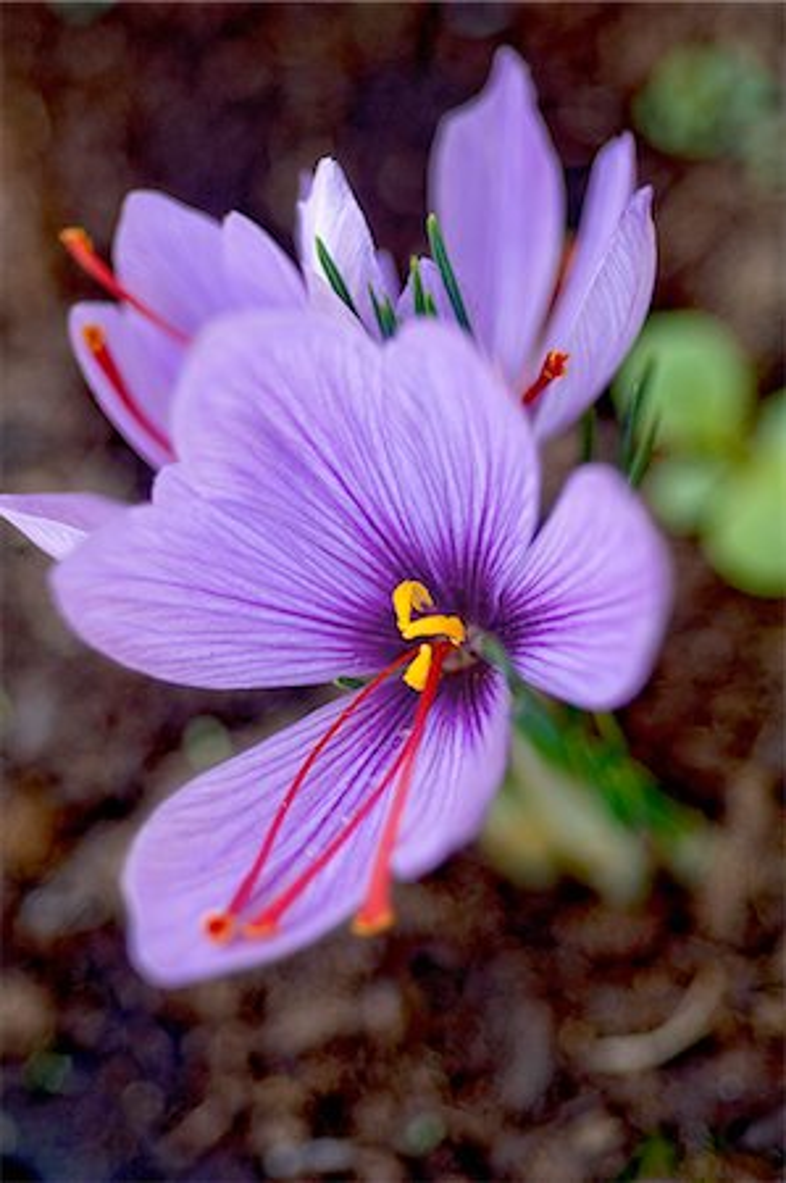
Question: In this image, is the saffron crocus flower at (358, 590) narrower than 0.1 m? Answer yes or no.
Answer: yes

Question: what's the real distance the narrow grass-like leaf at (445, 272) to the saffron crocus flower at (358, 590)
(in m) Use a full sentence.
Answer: As the crow flies, the narrow grass-like leaf at (445, 272) to the saffron crocus flower at (358, 590) is 0.029 m.

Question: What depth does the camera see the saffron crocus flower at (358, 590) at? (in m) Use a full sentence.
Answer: Measured from the camera, the saffron crocus flower at (358, 590) is 0.217 m away.

